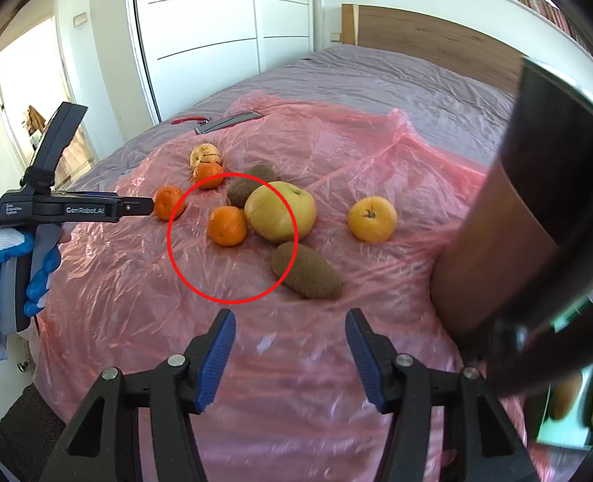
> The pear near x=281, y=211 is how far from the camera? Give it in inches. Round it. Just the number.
9
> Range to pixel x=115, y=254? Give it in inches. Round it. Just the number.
10
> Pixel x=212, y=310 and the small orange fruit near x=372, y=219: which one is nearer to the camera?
pixel x=212, y=310
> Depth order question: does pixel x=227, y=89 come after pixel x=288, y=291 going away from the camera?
Yes.
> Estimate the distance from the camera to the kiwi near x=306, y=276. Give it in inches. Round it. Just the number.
8
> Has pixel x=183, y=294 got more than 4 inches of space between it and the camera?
Yes.
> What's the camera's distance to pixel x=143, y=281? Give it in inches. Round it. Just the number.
9
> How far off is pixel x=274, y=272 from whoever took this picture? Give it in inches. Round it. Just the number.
9
